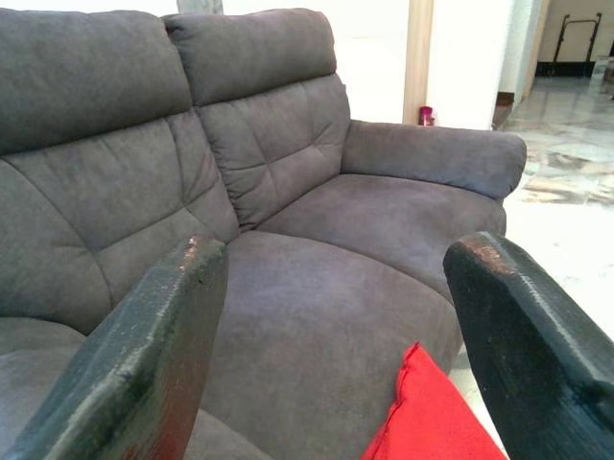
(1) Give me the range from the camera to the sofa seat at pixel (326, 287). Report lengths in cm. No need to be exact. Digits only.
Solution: 72
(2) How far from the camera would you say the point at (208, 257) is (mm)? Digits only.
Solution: 87
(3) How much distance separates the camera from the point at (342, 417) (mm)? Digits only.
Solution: 506
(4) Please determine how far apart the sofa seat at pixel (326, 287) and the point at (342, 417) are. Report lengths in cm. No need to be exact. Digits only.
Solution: 26
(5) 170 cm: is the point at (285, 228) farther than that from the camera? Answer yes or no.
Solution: No.
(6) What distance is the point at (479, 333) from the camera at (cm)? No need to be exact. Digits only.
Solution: 8
